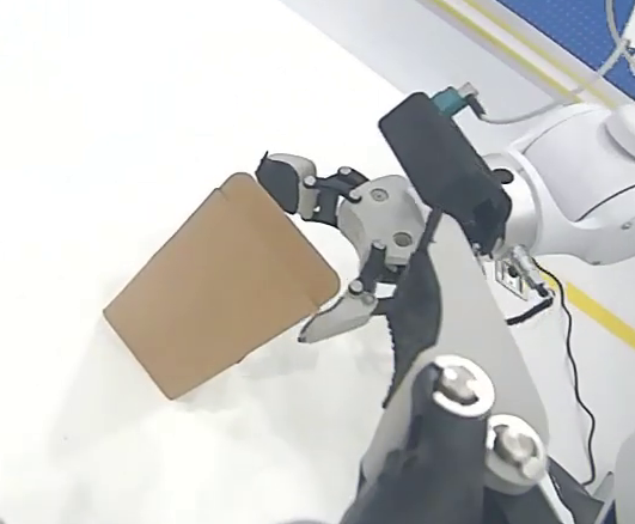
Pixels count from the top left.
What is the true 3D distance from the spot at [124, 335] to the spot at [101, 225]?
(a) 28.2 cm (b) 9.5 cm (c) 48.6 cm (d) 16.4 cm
b
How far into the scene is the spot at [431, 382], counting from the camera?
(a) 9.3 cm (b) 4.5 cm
a
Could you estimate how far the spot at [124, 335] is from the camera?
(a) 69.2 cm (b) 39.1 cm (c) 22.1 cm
b
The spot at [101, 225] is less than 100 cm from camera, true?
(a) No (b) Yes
b
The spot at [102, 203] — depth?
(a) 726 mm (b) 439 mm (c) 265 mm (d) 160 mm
b
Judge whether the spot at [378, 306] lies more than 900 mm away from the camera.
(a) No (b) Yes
a
